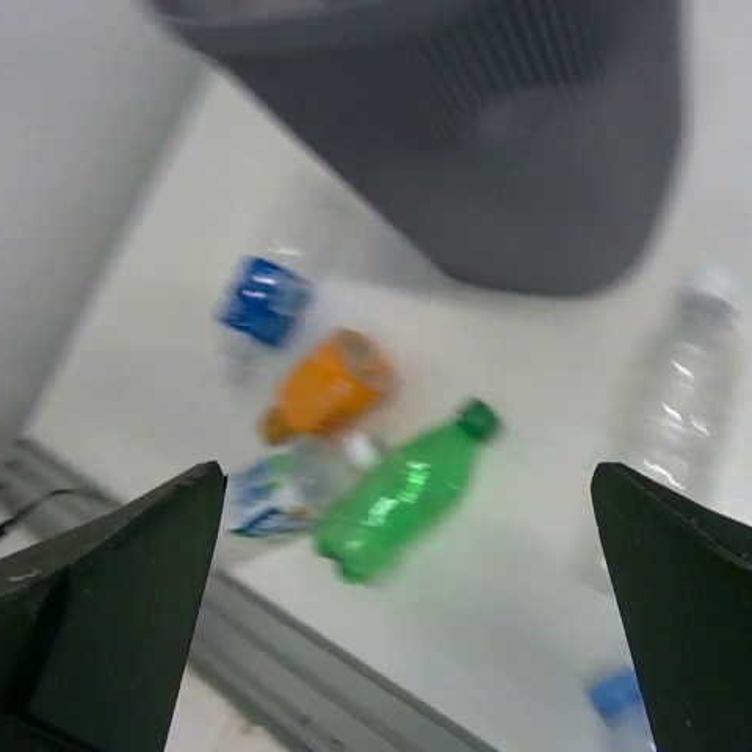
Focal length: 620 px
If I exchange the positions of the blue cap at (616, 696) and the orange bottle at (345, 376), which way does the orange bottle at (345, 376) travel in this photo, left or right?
right

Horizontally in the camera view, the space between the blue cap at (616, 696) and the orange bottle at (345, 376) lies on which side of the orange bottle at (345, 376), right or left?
right

